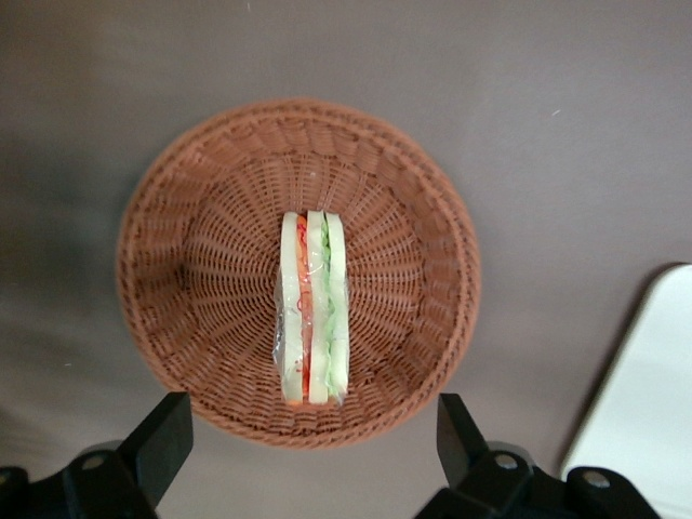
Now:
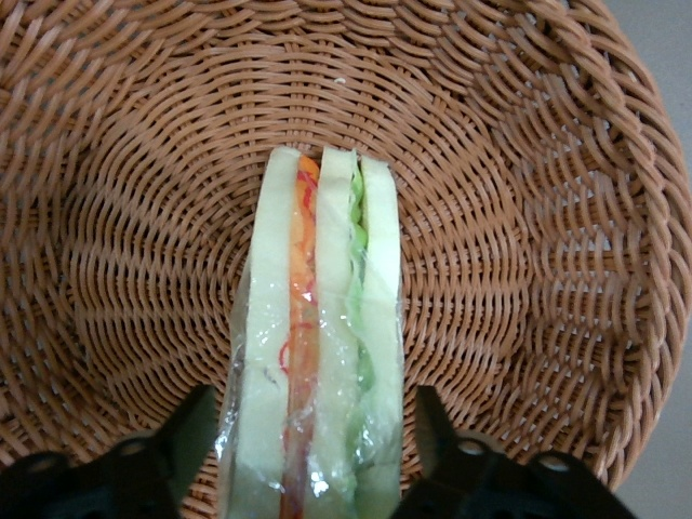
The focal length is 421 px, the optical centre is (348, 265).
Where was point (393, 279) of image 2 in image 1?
[342, 270]
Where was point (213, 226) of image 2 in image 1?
[259, 251]
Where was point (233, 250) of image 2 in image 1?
[269, 261]
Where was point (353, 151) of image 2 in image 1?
[321, 211]
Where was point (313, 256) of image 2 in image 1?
[307, 263]
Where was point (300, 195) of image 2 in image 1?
[298, 236]
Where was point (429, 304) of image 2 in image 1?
[372, 278]
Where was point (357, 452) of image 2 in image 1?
[330, 337]
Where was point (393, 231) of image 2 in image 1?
[342, 248]
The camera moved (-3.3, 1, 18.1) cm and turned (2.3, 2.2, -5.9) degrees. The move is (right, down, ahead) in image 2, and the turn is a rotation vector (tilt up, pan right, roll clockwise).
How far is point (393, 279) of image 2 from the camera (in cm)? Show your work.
Same point in image 1: (342, 270)
Lens distortion: small
With the camera's turn undone = (342, 270) rotated by (-2.3, -2.2, 5.9) degrees = (324, 285)
Shift in x = 324 - 393 = -69 px
Pixels from centre = 324 - 348 = -24 px
Depth = (focal length * move right - pixels from centre * move ahead) / shift = (421 * (-3.3) - (-24) * 18.1) / (-69) = (-1389.3 - (-434.4)) / (-69) = -954.9 / (-69) = 13.8 cm
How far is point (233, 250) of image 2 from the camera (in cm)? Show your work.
Same point in image 1: (269, 261)
Lens distortion: small
With the camera's turn undone = (269, 261) rotated by (-2.3, -2.2, 5.9) degrees = (252, 269)
Shift in x = 252 - 233 = 19 px
Pixels from centre = 252 - 348 = -96 px
Depth = (focal length * move right - pixels from centre * move ahead) / shift = (421 * (-3.3) - (-96) * 18.1) / 19 = (-1389.3 - (-1737.6)) / 19 = 348.3 / 19 = 18.3 cm
